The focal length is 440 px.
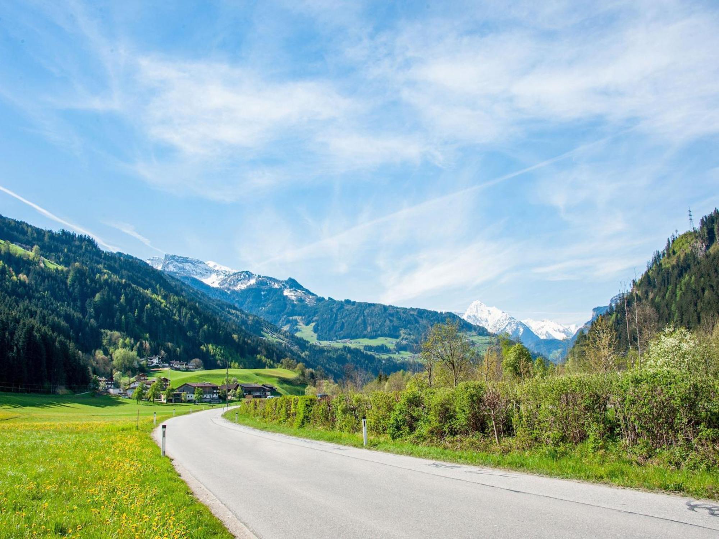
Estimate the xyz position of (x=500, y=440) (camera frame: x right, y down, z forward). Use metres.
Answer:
(4.91, 5.92, 15.16)

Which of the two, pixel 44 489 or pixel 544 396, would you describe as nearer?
pixel 44 489

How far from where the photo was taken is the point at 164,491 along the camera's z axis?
34.4 feet

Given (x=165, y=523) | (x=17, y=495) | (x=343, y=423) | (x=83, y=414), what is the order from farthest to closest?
1. (x=83, y=414)
2. (x=343, y=423)
3. (x=17, y=495)
4. (x=165, y=523)

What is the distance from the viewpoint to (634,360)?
211ft

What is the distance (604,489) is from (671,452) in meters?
2.54

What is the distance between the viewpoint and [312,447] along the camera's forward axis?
2030 centimetres

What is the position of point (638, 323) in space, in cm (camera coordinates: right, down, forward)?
(4091, 798, 6400)

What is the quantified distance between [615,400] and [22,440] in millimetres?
26746

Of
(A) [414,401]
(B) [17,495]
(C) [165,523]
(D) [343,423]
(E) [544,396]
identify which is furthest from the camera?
(D) [343,423]

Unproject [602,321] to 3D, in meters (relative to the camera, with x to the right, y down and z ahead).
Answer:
(31.16, 6.71, 56.03)

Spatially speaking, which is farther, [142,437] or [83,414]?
[83,414]

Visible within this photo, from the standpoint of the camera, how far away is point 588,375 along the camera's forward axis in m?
13.3

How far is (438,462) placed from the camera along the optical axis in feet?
46.9

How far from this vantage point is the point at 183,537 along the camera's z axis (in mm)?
6867

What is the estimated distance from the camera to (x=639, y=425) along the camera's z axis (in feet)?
37.2

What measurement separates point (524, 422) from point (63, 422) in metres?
46.9

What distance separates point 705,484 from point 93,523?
1161 centimetres

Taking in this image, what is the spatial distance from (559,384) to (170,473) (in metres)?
12.5

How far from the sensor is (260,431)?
3350cm

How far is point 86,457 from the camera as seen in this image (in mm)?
15742

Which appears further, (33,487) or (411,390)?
(411,390)

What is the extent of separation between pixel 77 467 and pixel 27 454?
17.0ft
